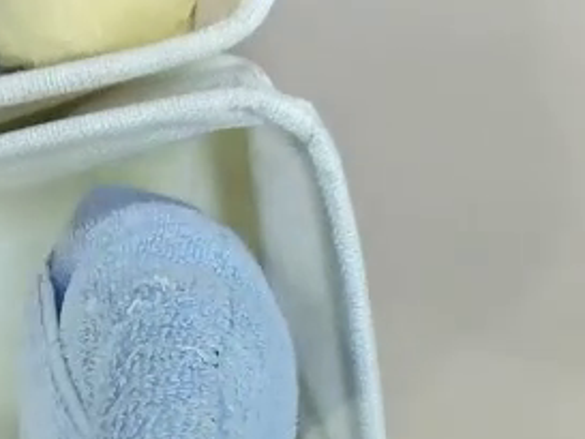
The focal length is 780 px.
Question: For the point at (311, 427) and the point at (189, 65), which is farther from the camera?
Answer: the point at (311, 427)

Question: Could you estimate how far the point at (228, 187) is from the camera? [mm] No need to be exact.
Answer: around 333 millimetres

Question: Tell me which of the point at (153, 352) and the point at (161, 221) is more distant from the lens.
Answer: the point at (161, 221)

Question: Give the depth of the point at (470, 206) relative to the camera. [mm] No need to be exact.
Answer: around 377 millimetres

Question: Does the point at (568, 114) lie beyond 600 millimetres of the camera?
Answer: no

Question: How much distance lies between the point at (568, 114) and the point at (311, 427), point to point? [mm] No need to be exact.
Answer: around 211 millimetres

